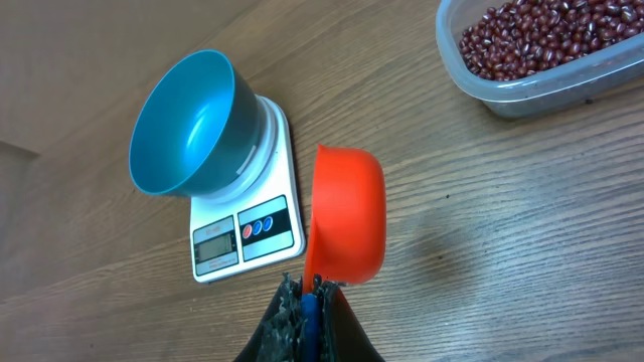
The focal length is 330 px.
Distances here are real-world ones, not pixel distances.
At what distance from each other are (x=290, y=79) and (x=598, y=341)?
0.387 metres

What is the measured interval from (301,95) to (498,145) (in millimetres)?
235

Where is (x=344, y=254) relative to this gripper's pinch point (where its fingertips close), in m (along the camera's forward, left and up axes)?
(0.010, -0.008, 0.011)

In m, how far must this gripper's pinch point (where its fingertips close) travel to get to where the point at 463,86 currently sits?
0.195

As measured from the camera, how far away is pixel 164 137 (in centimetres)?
40.6

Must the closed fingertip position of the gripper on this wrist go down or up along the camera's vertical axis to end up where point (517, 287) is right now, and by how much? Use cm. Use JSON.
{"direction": "down", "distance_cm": 4.1}

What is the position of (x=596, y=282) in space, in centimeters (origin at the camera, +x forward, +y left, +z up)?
(20.9, -17.9, -6.6)

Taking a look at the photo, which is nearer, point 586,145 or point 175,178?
point 586,145

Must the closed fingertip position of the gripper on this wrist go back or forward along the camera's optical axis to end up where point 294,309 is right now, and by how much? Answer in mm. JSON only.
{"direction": "back", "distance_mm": 22}

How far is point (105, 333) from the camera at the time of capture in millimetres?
460

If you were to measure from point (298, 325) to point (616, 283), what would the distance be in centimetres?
23.8

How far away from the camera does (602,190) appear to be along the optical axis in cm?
22.2

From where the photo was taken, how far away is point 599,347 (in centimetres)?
19.9

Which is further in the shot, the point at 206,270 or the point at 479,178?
the point at 206,270

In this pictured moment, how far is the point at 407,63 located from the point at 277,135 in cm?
16.0

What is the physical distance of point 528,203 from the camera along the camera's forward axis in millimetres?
243

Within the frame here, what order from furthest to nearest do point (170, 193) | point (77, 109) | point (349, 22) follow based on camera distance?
point (77, 109), point (349, 22), point (170, 193)

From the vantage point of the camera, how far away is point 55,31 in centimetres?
55.4

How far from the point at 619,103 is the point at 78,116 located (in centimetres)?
92.8

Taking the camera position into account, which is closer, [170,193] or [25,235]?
[170,193]

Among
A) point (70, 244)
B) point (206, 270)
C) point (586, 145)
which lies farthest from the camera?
point (70, 244)

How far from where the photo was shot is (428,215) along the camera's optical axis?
27.8 cm

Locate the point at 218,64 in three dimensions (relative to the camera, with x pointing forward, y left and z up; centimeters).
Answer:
(36.2, 11.2, 12.8)

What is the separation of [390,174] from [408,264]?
0.278ft

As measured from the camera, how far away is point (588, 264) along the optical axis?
0.700 ft

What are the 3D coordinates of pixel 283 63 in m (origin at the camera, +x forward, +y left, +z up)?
(0.448, 0.050, 0.159)

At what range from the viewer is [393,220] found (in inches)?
11.54
